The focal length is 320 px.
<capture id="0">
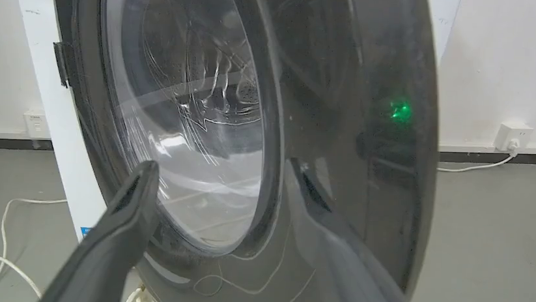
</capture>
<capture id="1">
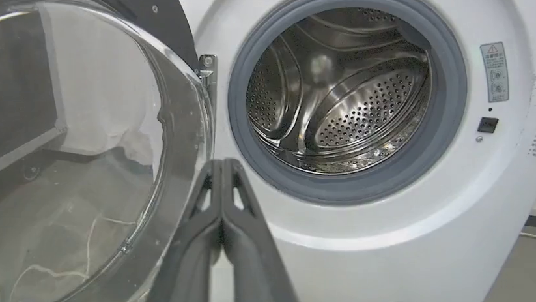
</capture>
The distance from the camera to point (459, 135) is 19.3 inches.
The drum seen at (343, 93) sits 33.4 inches from the camera.
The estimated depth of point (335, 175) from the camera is 22.2 inches.
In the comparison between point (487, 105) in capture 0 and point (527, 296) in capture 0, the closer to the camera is point (527, 296) in capture 0.
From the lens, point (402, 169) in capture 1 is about 20.6 inches away.
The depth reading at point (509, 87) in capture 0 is 43.8 inches.
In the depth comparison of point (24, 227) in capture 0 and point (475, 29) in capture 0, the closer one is point (24, 227) in capture 0.
